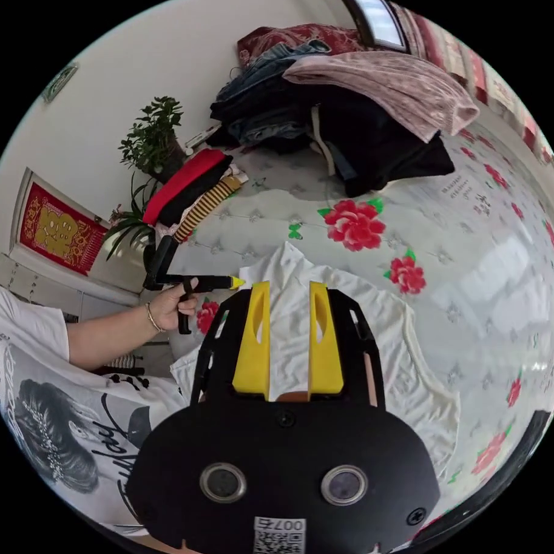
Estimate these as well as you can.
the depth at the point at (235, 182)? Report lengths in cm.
55.3 cm
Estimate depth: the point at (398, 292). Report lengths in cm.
29.6 cm
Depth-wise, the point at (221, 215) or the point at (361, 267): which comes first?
the point at (361, 267)
